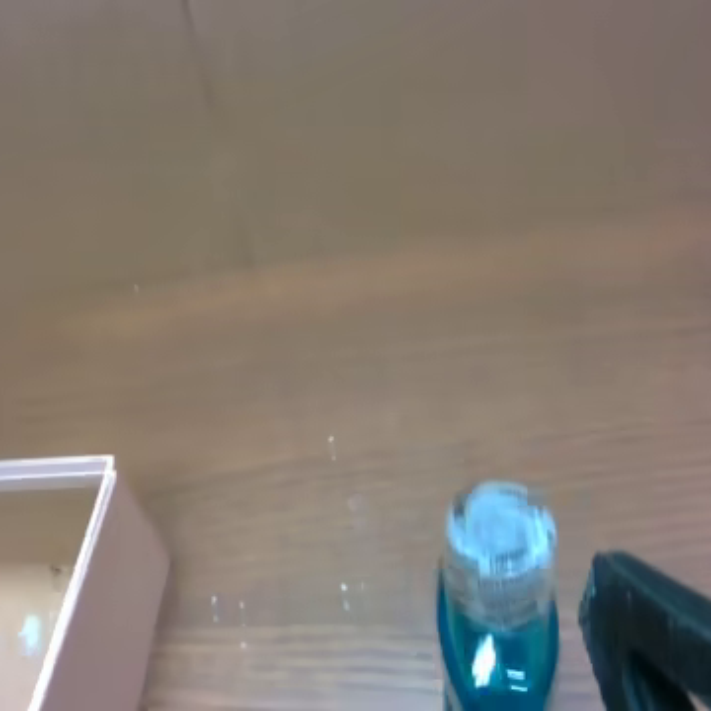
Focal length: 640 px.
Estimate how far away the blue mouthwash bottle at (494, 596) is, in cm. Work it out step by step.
Actual size ≈ 3.2 cm
Edge pixels: (439, 596), (552, 596)
Apparent size = 552 - 439 = 113 px
Depth = focal length × actual size / apparent size = 640 × 3.2 / 113 = 18.1 cm
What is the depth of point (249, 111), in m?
0.534
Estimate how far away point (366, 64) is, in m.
0.504
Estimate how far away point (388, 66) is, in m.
0.504
